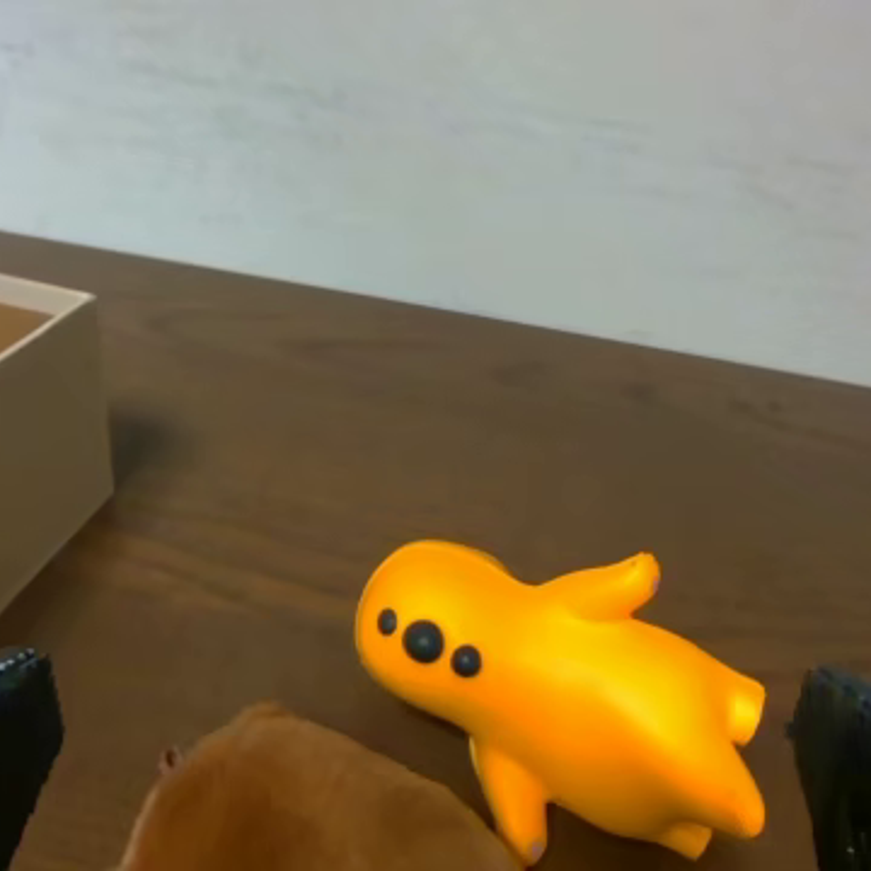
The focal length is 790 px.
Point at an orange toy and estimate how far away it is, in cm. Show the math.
Location: (601, 710)
Endpoints: (412, 702), (760, 702)
Size in pixels = 760 - 412 = 348 px
True size: about 11.3 cm
Depth = focal length * true size / size in pixels = 790 * 11.3 / 348 = 25.7 cm
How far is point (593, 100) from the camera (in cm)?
52.7
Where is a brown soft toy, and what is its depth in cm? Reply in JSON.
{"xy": [284, 799], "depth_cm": 19.4}
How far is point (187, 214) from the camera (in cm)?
60.9
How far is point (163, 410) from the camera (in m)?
0.449
